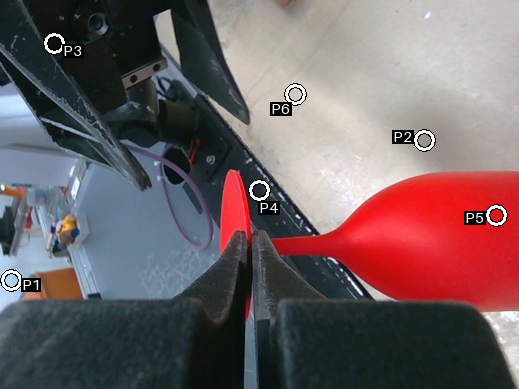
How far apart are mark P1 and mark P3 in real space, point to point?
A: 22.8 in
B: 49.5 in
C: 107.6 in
C: 107.6 in
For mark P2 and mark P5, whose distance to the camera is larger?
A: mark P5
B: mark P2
B: mark P2
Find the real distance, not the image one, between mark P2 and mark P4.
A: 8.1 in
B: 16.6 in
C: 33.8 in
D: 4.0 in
A: 8.1 in
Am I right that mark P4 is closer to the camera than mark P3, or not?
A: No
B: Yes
A: No
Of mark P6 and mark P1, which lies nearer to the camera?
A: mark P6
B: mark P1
A: mark P6
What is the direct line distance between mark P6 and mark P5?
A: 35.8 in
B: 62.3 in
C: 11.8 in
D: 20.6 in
C: 11.8 in
